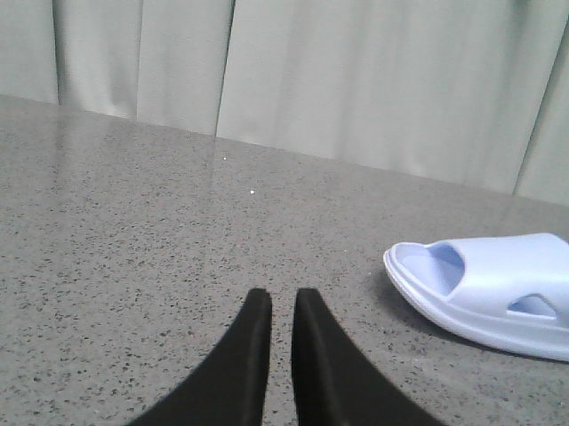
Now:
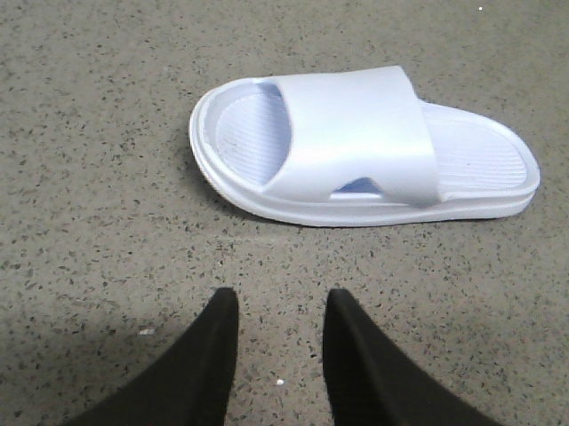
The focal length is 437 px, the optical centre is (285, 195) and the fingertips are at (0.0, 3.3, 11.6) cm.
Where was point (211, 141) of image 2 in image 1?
[402, 263]
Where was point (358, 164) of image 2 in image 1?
[528, 283]
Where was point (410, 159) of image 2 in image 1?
out of view
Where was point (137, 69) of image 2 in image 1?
[336, 245]
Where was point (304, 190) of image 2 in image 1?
[483, 300]
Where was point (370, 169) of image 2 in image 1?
[539, 286]
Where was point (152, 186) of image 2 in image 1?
[355, 304]
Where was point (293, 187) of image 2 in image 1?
[473, 297]
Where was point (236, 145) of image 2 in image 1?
[420, 275]
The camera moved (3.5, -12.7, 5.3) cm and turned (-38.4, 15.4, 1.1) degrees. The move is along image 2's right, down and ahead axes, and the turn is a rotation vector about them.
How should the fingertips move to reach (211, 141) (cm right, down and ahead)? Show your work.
Same point in image 1: (402, 263)
Lens distortion: small
With the camera's turn undone = (402, 263) rotated by (38.4, -15.4, -1.1) degrees = (283, -53)
Shift in y = -53 - 141 = -194 px
Pixels from centre = -53 - 195 = -248 px
Depth = (focal length · move down - pixels from centre · move ahead) / shift = (437 · (-12.7) - (-248) · 5.3) / (-194) = (-5549.9 - (-1314.4)) / (-194) = -4235.5 / (-194) = 21.8 cm
Right of the camera = (x - centre x) · depth / focal length = (211 - 285) · 21.8 / 437 = -3.7 cm
Down from the camera = (y - centre y) · depth / focal length = (141 - 195) · 21.8 / 437 = -2.7 cm
Offset = (right, down, depth) - fingertips = (-3.7, -2.7, 21.8) - (0.0, 3.3, 11.6) = (-3.7, -6.0, 10.2) cm
Between the fingers? no
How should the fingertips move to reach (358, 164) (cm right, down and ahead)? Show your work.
Same point in image 1: (528, 283)
Lens distortion: small
With the camera's turn undone = (528, 283) rotated by (38.4, -15.4, -1.1) degrees = (402, -26)
Shift in y = -26 - 164 = -190 px
Pixels from centre = -26 - 195 = -221 px
Depth = (focal length · move down - pixels from centre · move ahead) / shift = (437 · (-12.7) - (-221) · 5.3) / (-190) = (-5549.9 - (-1171.3)) / (-190) = -4378.6 / (-190) = 23.0 cm
Right of the camera = (x - centre x) · depth / focal length = (358 - 285) · 23.0 / 437 = 3.8 cm
Down from the camera = (y - centre y) · depth / focal length = (164 - 195) · 23.0 / 437 = -1.6 cm
Offset = (right, down, depth) - fingertips = (3.8, -1.6, 23.0) - (0.0, 3.3, 11.6) = (3.8, -4.9, 11.4) cm
Between the fingers? no
